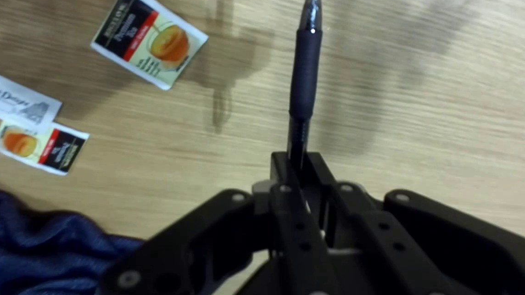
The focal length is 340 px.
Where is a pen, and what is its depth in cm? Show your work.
Location: (306, 72)
Opposite edges: (292, 75), (317, 78)
Size in the image = √((317 − 292)² + (78 − 75)²) = 25 px
True size ≈ 1.1 cm
Depth = focal length × true size ÷ size in the image = 340 × 1.1 ÷ 25 = 15.0 cm
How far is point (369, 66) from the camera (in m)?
0.28
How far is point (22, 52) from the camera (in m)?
0.24
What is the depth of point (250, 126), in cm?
30.5
